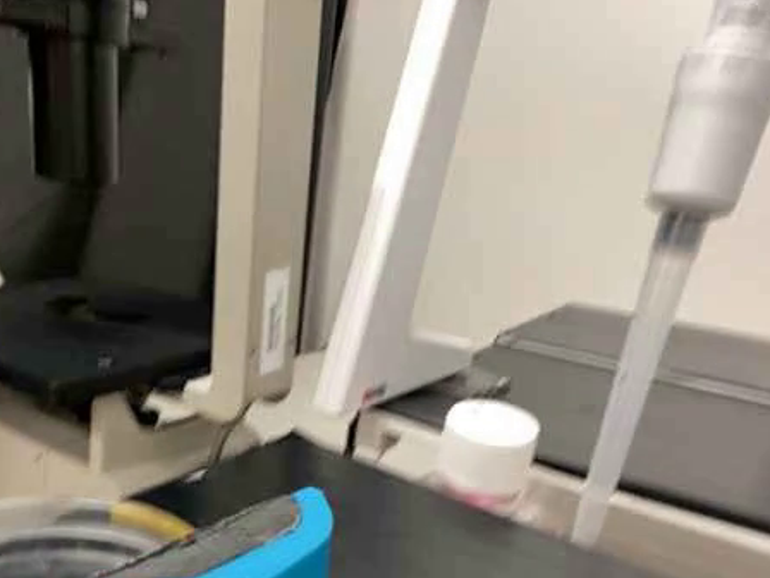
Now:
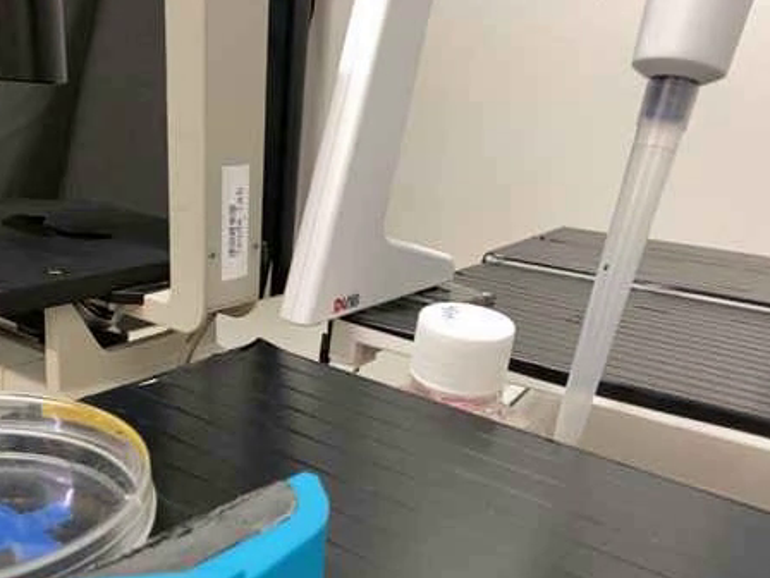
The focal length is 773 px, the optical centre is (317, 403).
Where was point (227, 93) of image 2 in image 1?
[270, 209]
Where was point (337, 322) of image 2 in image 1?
[364, 411]
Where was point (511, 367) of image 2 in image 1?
[532, 464]
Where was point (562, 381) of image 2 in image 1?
[577, 475]
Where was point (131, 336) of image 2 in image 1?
[165, 415]
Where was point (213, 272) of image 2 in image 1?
[253, 367]
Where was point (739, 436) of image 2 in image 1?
[744, 534]
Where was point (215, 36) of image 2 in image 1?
[262, 161]
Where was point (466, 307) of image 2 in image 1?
[492, 406]
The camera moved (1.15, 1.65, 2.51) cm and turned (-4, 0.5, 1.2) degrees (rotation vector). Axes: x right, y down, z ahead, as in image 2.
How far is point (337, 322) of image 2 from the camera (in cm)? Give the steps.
Match in image 1: (364, 411)
Lens distortion: small
With the camera's turn undone = (364, 411) rotated by (4, -0.5, -1.2) degrees = (357, 356)
Parallax in y = 356 − 322 = 34 px
Pixels from centre = 356 − 403 = -47 px
Depth = (focal length × move down − pixels from centre × move ahead) / parallax = (773 × 1.65 − (-47) × 2.51) / 34 = (1275.45 − (-117.97)) / 34 = 1393.42 / 34 = 41.0 cm
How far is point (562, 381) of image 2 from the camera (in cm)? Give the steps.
Match in image 1: (577, 475)
Lens distortion: small
With the camera's turn undone = (577, 475) rotated by (4, -0.5, -1.2) degrees = (569, 415)
Parallax in y = 415 − 381 = 34 px
Pixels from centre = 415 − 403 = 12 px
Depth = (focal length × move down − pixels from centre × move ahead) / parallax = (773 × 1.65 − 12 × 2.51) / 34 = (1275.45 − 30.12) / 34 = 1245.33 / 34 = 36.6 cm
